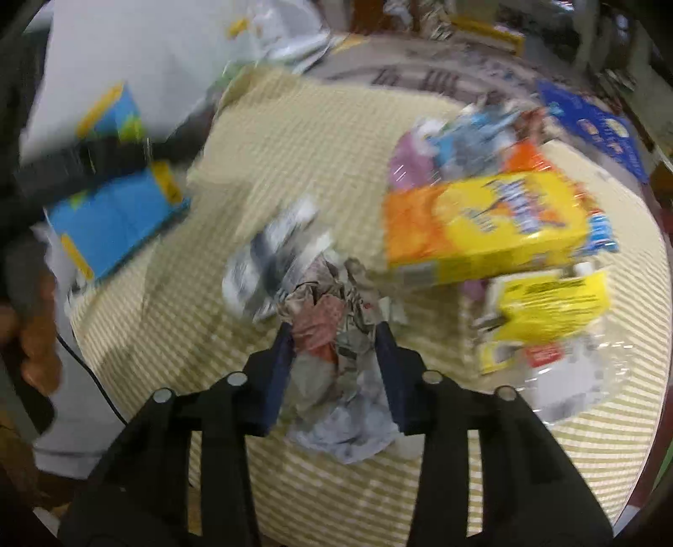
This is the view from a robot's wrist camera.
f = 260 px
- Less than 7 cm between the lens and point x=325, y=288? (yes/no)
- No.
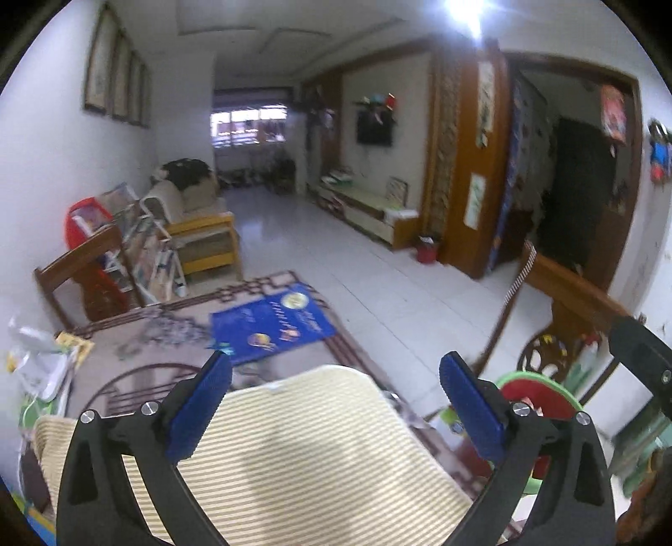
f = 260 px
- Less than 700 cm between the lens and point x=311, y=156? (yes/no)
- Yes.
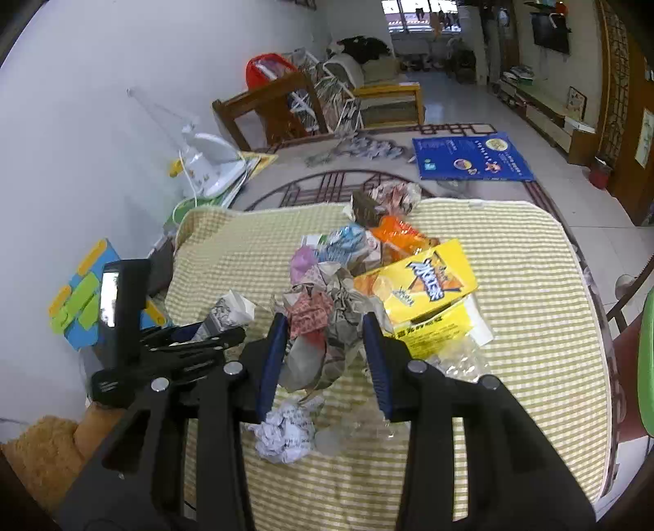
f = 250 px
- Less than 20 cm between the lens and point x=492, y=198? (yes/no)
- No.
